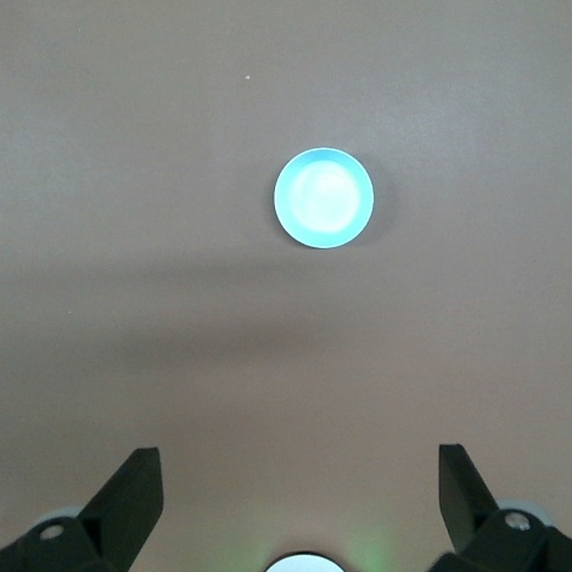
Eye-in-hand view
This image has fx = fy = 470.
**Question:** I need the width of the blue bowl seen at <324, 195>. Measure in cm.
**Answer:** I'd estimate 12.3 centimeters.

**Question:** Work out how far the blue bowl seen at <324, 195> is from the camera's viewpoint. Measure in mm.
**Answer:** Approximately 602 millimeters.

